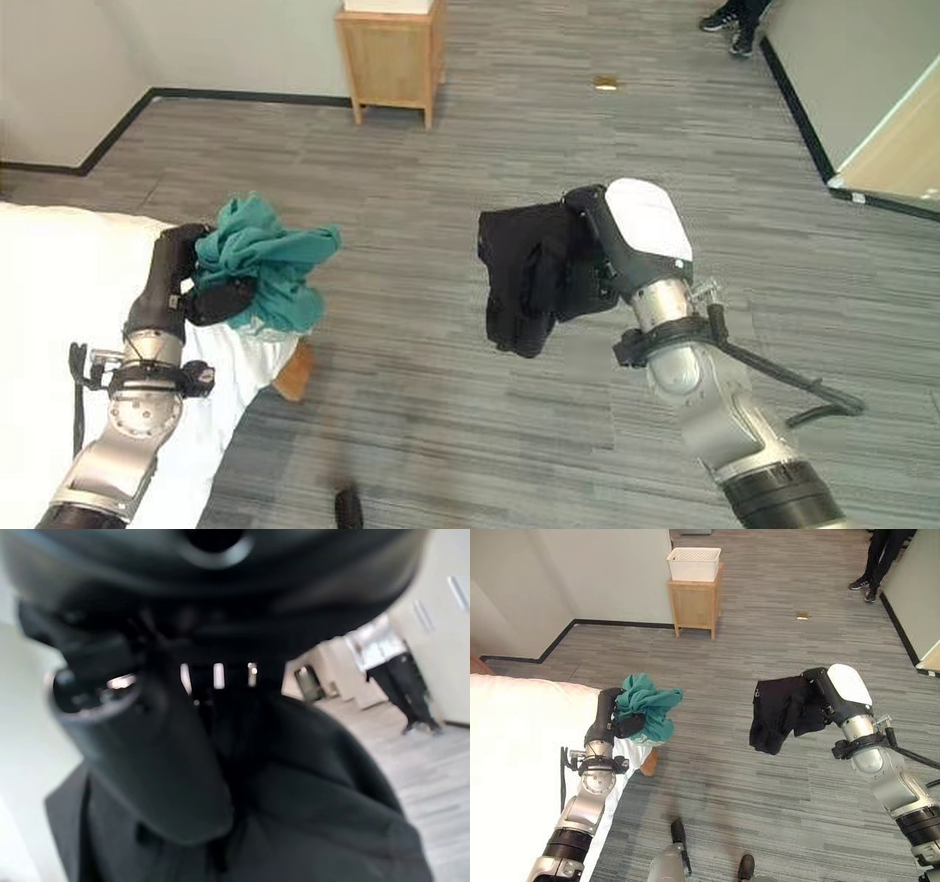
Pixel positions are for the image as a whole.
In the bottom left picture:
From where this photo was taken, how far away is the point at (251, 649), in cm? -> Approx. 7.1 cm
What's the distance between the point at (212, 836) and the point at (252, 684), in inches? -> Approx. 2.5 in
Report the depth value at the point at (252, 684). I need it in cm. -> Approx. 10.2 cm
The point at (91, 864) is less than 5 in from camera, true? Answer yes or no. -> Yes
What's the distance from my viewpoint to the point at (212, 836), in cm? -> Approx. 8.4 cm
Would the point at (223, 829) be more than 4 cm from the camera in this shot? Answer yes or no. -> Yes
